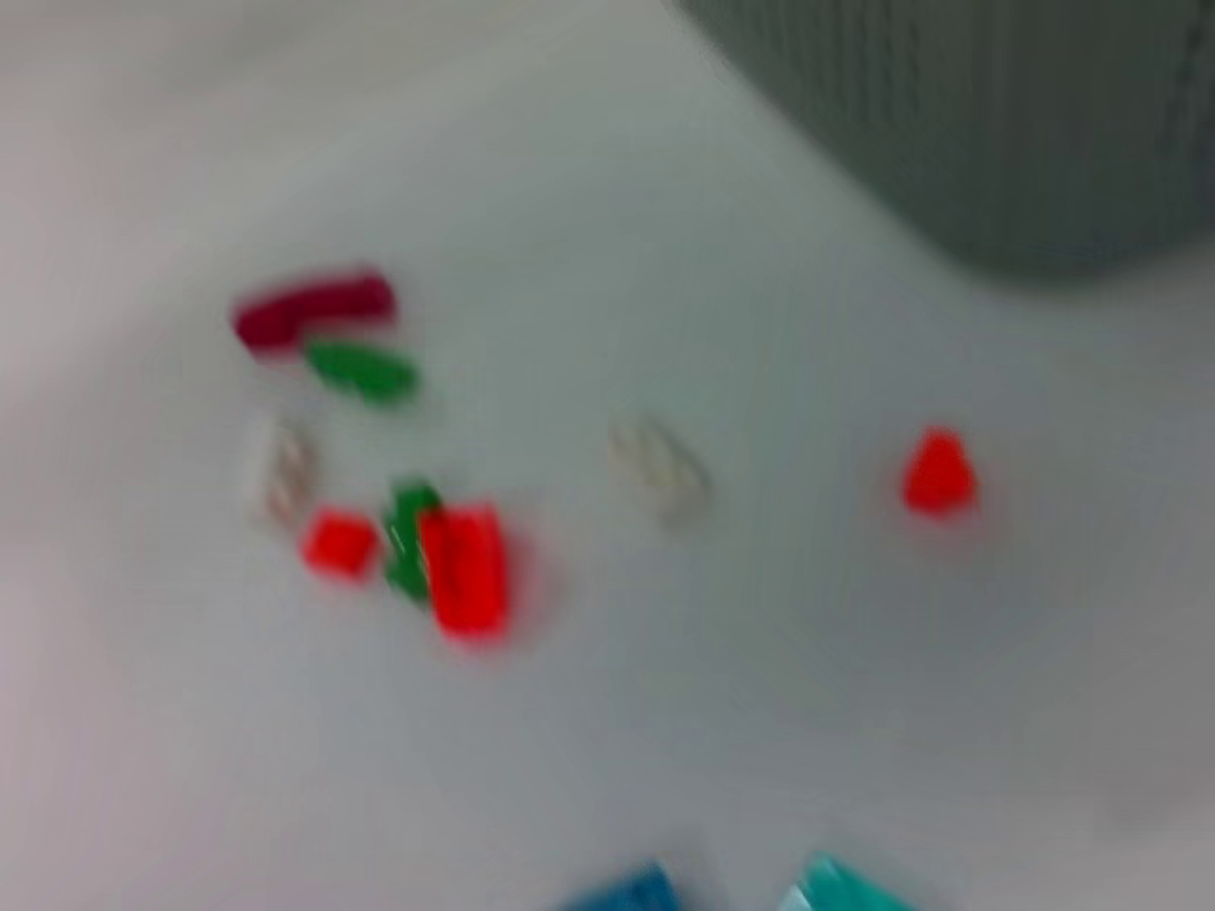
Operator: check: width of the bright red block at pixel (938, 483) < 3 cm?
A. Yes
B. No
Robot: A. Yes
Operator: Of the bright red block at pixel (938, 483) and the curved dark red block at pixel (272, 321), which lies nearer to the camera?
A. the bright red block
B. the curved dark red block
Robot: A. the bright red block
